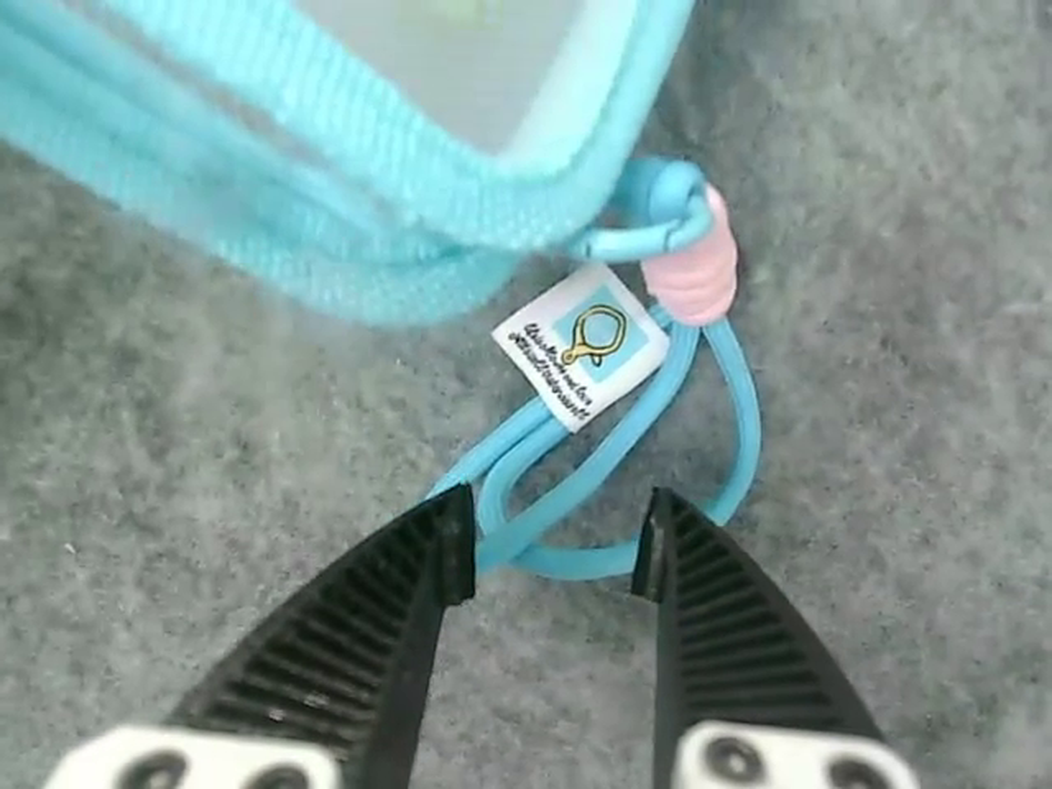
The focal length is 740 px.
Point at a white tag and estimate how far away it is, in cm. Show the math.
Pixel: (585, 344)
Edges: (532, 384), (638, 300)
Apparent size = √((638 − 532)² + (384 − 300)²) = 135 px
True size ≈ 3.0 cm
Depth = focal length × true size ÷ apparent size = 740 × 3.0 ÷ 135 = 16.4 cm
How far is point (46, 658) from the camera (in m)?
0.150
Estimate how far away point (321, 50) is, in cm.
7.4
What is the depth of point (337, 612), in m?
0.096
